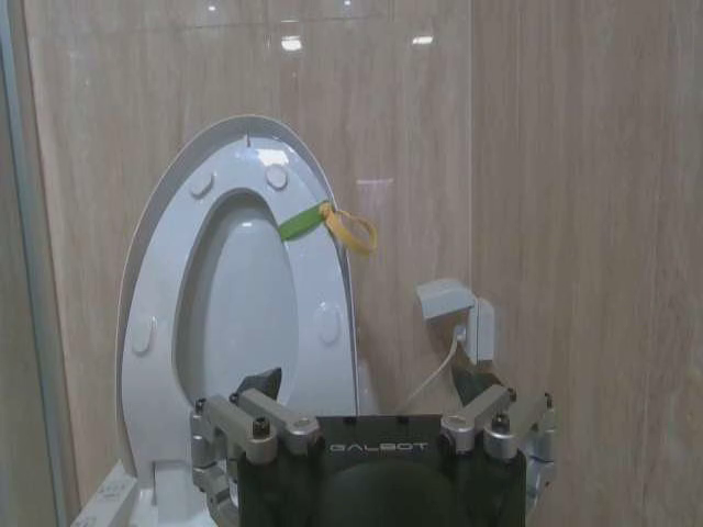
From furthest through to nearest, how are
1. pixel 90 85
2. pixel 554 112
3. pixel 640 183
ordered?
pixel 90 85 > pixel 554 112 > pixel 640 183

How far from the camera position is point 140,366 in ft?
1.785

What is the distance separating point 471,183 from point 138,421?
0.778 metres

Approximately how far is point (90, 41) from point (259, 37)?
16.52 inches

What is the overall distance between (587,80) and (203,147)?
580 mm

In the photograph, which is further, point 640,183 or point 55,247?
point 55,247

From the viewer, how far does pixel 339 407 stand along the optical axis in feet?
1.767

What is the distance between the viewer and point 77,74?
863 millimetres

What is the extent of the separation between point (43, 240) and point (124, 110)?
31.9cm

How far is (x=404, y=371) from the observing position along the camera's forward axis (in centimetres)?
89.1

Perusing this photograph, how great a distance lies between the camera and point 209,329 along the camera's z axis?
1.987 ft

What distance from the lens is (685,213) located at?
0.320 metres

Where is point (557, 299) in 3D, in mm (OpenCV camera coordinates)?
(299, 32, 523)

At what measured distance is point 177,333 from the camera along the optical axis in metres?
0.566

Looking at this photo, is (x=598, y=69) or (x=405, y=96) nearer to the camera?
(x=598, y=69)

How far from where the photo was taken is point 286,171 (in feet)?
1.929

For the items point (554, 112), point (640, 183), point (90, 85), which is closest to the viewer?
point (640, 183)

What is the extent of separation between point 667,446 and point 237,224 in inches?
23.58

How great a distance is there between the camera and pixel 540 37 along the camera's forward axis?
1.829 ft

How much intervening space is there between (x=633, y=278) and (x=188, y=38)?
3.151 ft

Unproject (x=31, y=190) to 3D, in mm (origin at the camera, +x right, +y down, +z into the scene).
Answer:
(-788, -146, 846)

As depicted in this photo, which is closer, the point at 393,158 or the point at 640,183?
the point at 640,183

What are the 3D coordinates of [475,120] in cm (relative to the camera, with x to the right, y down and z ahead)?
(28.5, -27.0, 84.5)
